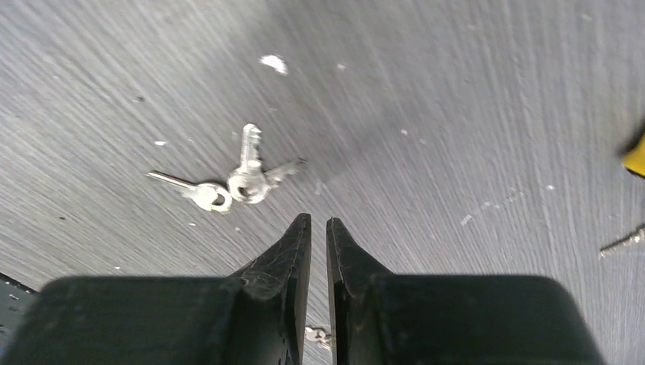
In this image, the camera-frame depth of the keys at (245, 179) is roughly 162 millimetres.
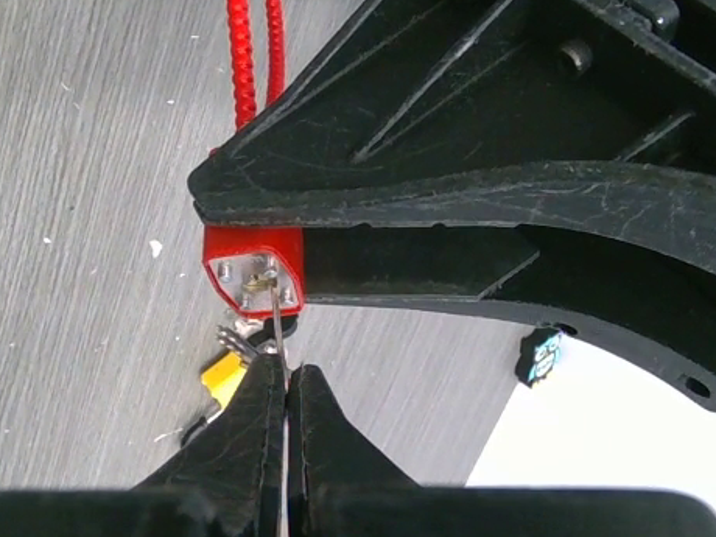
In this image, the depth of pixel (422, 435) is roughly 686 millimetres.
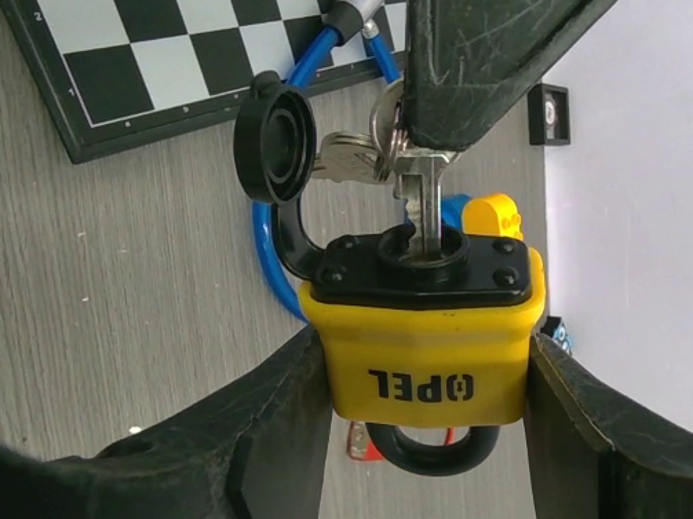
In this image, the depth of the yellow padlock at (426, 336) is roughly 115 millimetres.
